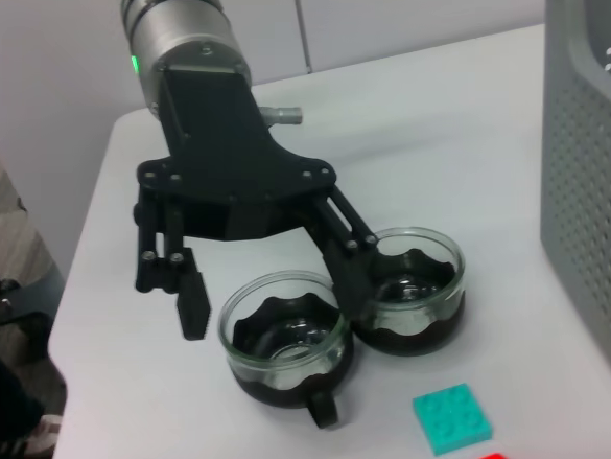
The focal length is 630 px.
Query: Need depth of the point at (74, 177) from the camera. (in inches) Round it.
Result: It's 32 inches away.
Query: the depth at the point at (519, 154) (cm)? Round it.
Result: About 53 centimetres.
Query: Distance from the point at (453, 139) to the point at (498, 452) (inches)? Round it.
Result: About 12 inches.
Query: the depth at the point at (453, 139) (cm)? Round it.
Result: 57 centimetres.
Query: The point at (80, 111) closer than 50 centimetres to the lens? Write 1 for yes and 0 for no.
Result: 0
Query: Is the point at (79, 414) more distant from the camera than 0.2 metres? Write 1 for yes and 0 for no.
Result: 1
